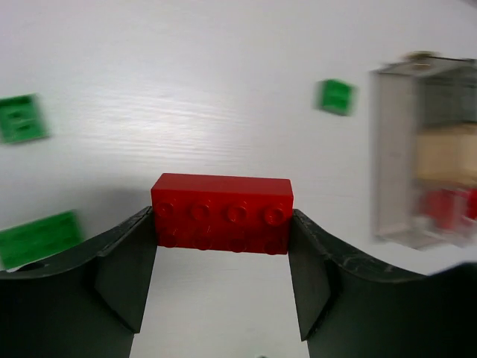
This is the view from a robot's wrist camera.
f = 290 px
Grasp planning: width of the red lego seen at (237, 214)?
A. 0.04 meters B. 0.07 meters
A
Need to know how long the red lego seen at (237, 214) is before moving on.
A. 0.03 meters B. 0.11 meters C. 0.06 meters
C
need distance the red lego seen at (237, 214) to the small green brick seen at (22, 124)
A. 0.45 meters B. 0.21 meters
B
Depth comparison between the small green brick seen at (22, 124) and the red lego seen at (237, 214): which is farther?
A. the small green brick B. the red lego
A
